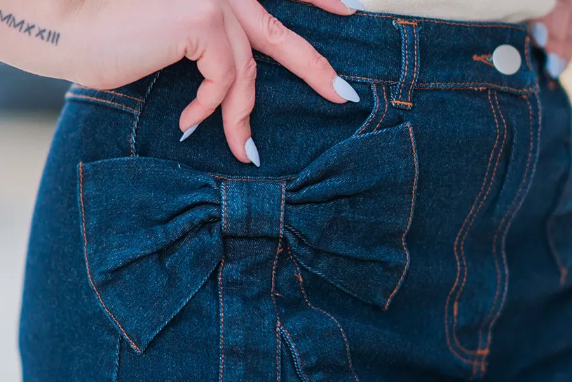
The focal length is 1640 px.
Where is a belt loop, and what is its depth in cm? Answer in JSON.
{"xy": [407, 62], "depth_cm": 103.4}
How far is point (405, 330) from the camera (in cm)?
106.6
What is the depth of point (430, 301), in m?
1.08
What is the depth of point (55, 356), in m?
1.05
